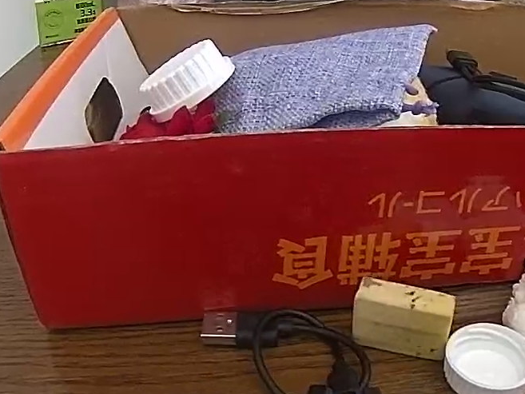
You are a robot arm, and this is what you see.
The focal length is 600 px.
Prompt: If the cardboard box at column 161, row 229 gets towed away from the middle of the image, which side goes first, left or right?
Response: Left.

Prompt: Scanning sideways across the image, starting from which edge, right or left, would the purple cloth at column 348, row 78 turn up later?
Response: Left.

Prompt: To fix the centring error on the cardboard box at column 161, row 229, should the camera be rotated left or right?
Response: Left.

